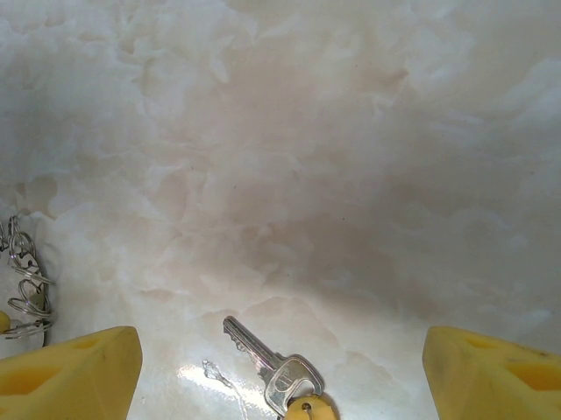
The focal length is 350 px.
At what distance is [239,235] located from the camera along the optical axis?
0.163m

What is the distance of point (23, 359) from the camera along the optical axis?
7.2cm

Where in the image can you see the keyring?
(26, 293)

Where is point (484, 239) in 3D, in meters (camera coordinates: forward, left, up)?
(0.127, -0.076, -0.010)

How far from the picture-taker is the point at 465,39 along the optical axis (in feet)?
0.447

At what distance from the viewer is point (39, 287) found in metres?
0.207

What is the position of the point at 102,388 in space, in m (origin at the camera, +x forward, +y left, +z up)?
(0.076, 0.040, -0.039)

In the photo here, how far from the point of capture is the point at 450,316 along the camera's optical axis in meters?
0.128

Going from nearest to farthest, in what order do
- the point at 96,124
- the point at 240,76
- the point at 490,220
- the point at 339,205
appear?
the point at 490,220 → the point at 339,205 → the point at 240,76 → the point at 96,124

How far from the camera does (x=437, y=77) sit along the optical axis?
139 mm

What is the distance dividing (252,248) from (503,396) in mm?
113

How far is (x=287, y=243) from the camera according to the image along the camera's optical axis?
0.506ft

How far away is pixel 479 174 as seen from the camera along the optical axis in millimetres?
130

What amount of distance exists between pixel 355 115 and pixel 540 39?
2.81 inches

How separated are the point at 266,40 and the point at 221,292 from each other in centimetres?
12.5

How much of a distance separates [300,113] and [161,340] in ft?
0.429

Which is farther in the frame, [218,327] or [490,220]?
[218,327]

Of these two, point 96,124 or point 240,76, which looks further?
point 96,124
